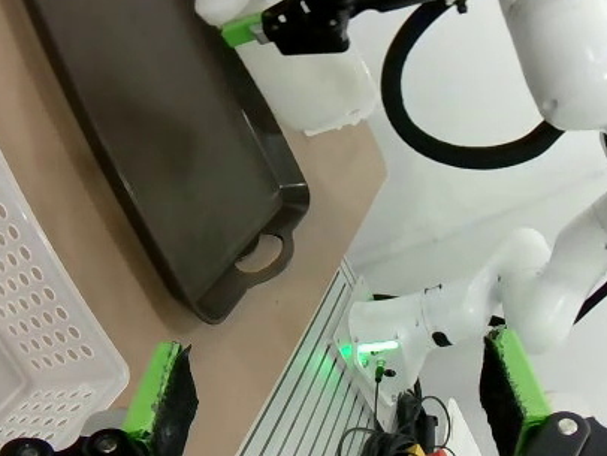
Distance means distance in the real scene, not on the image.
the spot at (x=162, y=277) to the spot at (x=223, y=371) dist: 10.5 cm
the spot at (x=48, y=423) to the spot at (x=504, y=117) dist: 155.5 cm
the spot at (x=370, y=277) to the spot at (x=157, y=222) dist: 149.2 cm
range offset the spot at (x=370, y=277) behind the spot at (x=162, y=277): 145.3 cm
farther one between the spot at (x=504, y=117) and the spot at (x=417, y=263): the spot at (x=417, y=263)
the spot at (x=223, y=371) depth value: 46.7 cm
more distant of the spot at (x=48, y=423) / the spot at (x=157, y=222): the spot at (x=157, y=222)
